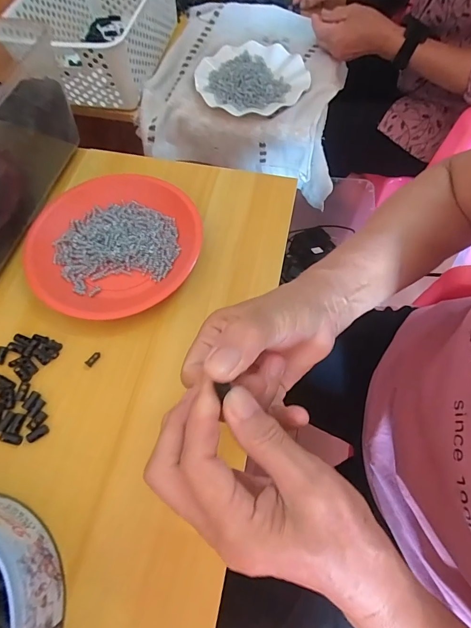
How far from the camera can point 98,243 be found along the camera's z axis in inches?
16.74

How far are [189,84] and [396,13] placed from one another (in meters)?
0.489

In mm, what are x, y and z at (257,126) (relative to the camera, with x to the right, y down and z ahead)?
(35, -297, 555)

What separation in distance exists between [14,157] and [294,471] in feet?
1.419

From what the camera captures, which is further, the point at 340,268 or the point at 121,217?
the point at 121,217

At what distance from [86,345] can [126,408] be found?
7.9 cm

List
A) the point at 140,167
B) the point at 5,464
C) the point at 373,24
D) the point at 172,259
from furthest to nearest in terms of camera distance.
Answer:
the point at 373,24 > the point at 140,167 > the point at 172,259 > the point at 5,464

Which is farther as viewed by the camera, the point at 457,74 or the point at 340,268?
the point at 457,74

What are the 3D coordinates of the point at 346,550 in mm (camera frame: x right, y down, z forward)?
(53, 112, 175)

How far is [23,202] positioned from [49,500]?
32.1 centimetres

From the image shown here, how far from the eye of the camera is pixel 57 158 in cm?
47.2

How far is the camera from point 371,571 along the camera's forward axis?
18.0 cm

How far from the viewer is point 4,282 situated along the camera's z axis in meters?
0.423

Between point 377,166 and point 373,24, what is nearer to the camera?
point 373,24

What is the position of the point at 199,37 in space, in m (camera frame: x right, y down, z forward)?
(-0.066, -0.513, 0.646)

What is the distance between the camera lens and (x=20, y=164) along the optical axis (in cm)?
40.9

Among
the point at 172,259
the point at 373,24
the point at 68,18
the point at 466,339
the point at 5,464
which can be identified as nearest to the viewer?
the point at 466,339

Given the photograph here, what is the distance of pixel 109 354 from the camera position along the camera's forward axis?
15.10 inches

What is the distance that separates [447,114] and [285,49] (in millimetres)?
313

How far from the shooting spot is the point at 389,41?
1.803 feet

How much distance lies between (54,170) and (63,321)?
21.5 centimetres

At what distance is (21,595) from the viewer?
0.822ft

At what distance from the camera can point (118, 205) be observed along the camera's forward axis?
17.89 inches
